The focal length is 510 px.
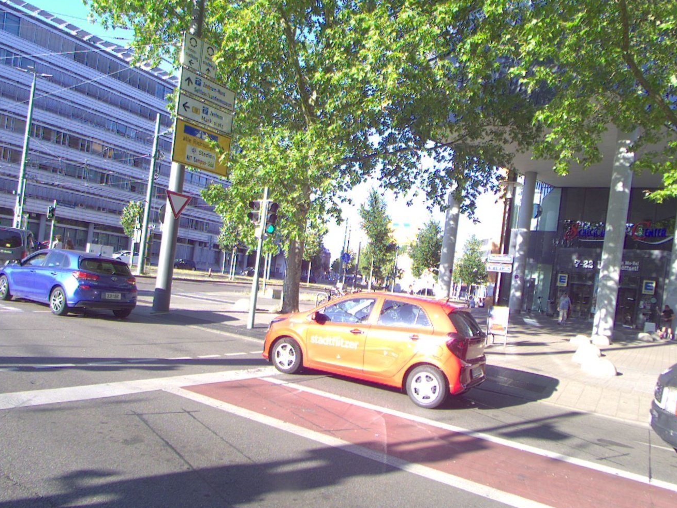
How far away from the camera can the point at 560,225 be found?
38.6 metres

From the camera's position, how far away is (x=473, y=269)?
2159 inches

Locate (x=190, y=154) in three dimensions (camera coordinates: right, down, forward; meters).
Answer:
(-4.27, -2.76, 14.84)

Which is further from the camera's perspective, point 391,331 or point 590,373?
point 590,373

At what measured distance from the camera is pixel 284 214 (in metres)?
14.7

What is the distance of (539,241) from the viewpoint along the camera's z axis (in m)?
39.4

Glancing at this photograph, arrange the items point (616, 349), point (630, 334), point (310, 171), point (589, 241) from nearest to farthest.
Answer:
point (310, 171) → point (616, 349) → point (630, 334) → point (589, 241)

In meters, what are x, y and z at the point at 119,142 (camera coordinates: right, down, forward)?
(-28.25, -13.80, 66.29)

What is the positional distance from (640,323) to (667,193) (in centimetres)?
2253

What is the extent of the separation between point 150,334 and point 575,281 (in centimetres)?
3134

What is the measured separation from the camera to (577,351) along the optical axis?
1740cm

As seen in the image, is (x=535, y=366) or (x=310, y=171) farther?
(x=310, y=171)

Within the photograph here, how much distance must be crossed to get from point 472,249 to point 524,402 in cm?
4730

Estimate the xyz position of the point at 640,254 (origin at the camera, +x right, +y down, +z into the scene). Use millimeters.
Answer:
(18402, 49, 31574)

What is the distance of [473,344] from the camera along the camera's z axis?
7177 mm

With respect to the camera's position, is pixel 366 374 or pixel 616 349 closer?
pixel 366 374

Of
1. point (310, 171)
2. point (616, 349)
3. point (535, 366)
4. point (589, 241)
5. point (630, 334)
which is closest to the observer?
point (535, 366)

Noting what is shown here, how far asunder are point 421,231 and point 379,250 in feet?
34.3

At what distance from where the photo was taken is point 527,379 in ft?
33.2

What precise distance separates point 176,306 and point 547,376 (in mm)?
11333

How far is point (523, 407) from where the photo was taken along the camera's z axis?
7947 mm

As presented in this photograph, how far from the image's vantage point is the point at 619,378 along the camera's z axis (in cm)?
1192

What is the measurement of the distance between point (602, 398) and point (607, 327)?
15.6 m
